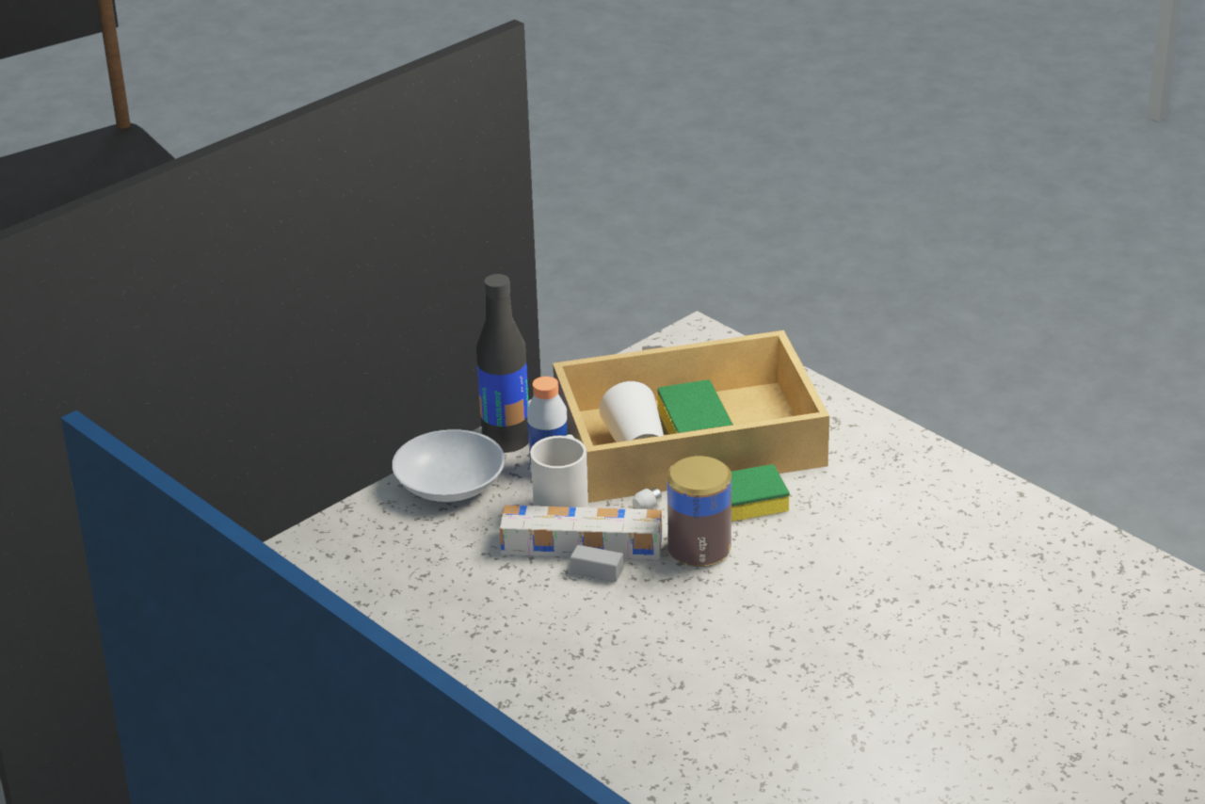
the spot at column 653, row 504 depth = 2.86 m
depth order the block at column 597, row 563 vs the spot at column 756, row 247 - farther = the spot at column 756, row 247
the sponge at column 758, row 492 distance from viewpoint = 2.84 m
